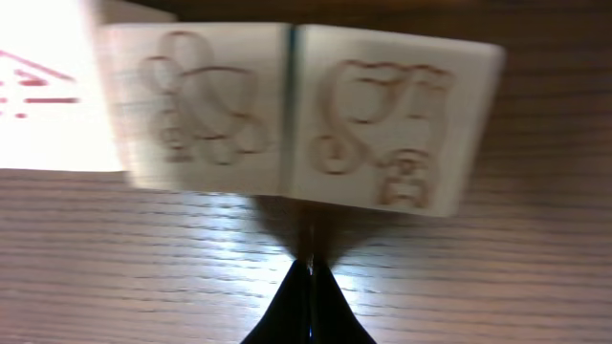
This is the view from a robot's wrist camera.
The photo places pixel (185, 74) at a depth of five centimetres.
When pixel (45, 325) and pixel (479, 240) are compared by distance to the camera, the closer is pixel (479, 240).
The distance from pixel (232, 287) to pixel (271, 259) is two centimetres.
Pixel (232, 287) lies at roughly ten centimetres from the camera.
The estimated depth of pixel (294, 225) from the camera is nine centimetres.
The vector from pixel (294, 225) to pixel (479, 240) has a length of five centimetres.
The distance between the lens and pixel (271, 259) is ten centimetres.
